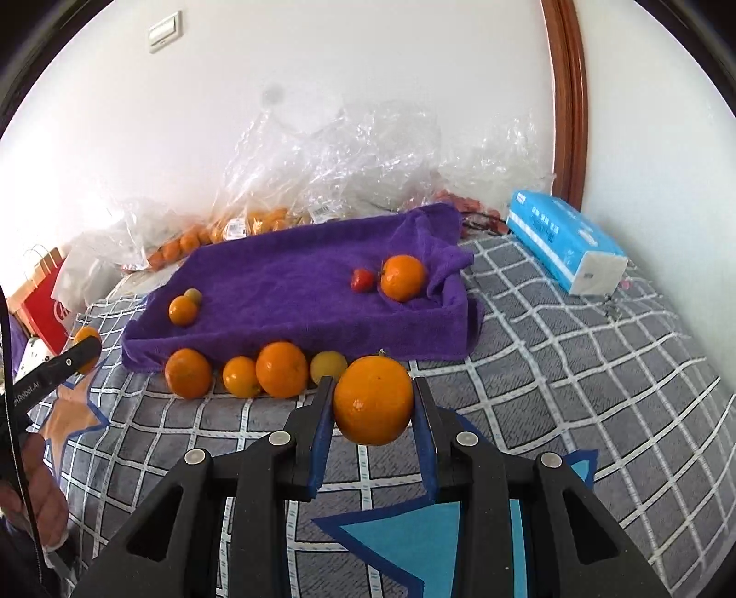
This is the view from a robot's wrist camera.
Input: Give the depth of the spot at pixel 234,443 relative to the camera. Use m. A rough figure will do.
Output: Approx. 0.16 metres.
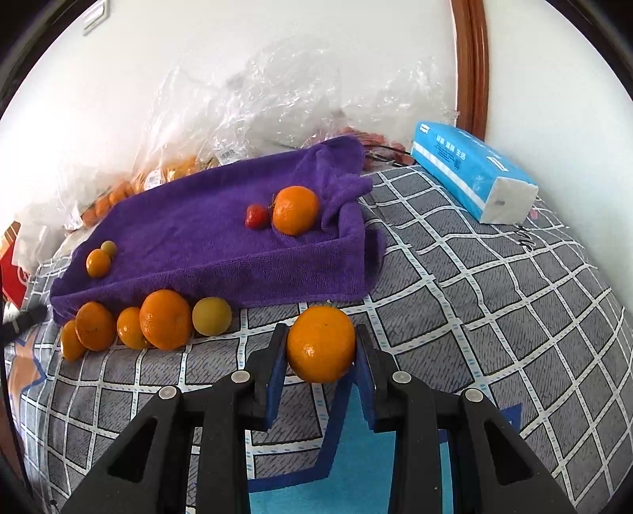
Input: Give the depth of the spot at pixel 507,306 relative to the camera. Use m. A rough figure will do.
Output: Approx. 0.13 metres.
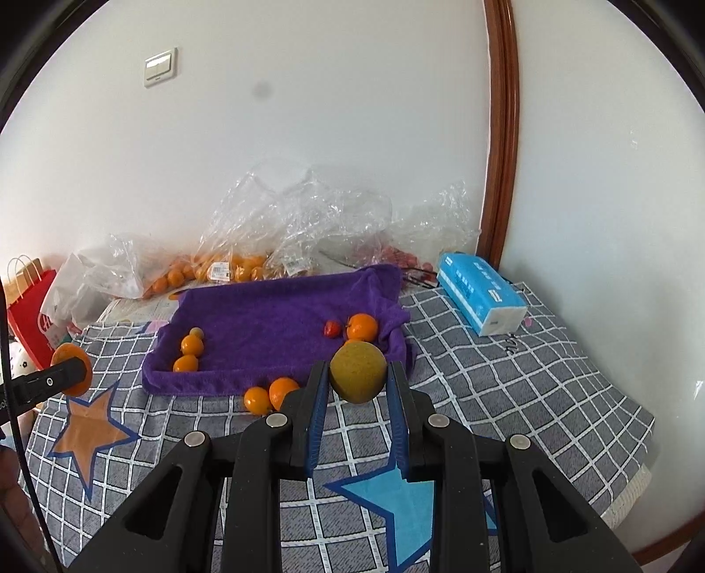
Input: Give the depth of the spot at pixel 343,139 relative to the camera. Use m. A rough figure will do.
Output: Approx. 0.50 metres.
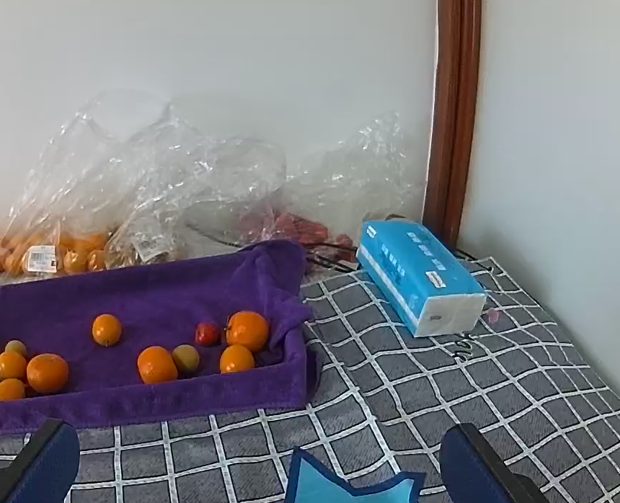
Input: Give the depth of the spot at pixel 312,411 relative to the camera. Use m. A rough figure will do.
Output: Approx. 0.37 metres.
